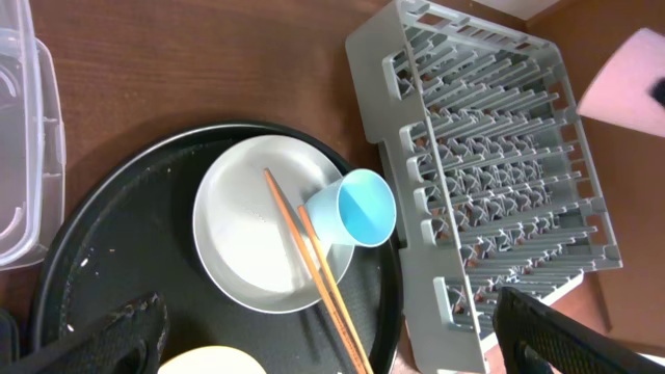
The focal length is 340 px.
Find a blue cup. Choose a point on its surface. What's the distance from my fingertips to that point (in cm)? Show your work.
Where the fingertips would meet: pixel (329, 307), depth ≈ 9.5 cm
Blue cup: pixel (351, 209), depth ≈ 37.3 cm
Forward = object depth − fingertip depth = 37.3 − 9.5 = 27.8 cm
Right of the fingertips ≈ 2.1 cm
Down from the fingertips ≈ -1.0 cm
Total distance = √(forward² + right² + down²) = √(27.8² + 2.1² + (-1.0)²) = 27.9 cm
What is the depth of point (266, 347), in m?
0.340
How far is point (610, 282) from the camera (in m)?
0.751
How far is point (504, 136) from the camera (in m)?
0.667
